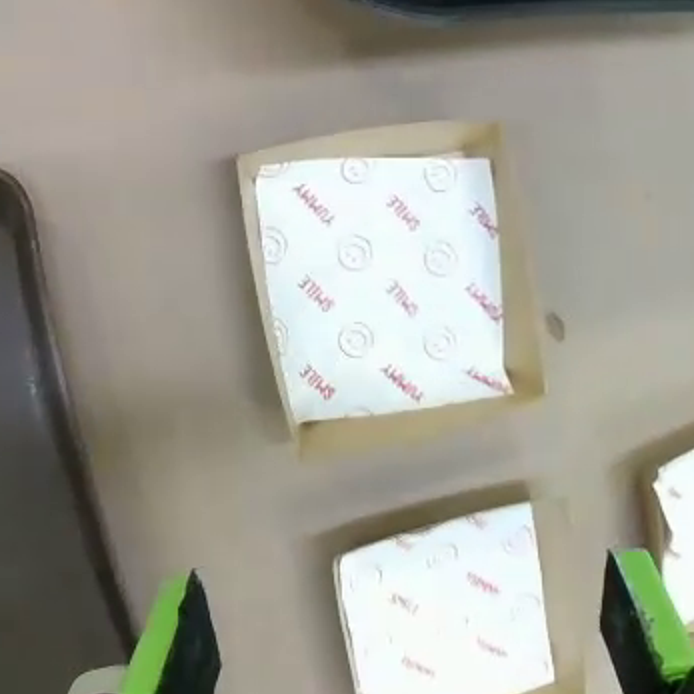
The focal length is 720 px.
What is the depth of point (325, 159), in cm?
34.3
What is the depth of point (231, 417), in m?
0.350
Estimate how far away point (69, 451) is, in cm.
32.7
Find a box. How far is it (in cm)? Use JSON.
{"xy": [439, 139], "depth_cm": 35.8}
